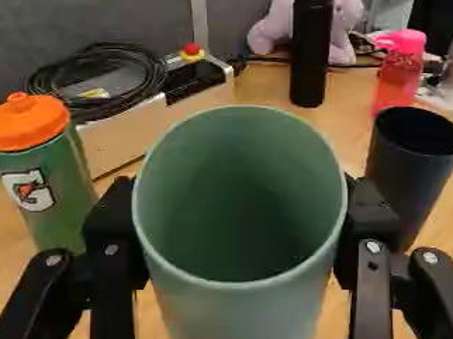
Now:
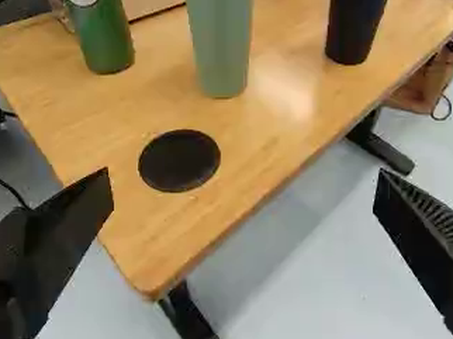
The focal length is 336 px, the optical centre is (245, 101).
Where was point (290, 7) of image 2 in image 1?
hidden
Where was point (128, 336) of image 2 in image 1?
out of view
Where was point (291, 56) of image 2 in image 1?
hidden
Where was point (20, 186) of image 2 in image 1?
out of view
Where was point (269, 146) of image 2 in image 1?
out of view
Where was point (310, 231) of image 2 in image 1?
out of view
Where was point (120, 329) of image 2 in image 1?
out of view
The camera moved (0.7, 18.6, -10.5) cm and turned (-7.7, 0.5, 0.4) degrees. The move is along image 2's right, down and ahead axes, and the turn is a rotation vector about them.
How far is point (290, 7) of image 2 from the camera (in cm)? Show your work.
In image 1: hidden, so can't triangulate
Depth by eye ≈ 69.9 cm
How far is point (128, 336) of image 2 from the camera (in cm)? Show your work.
In image 1: out of view, so can't triangulate
Depth by eye ≈ 80.1 cm
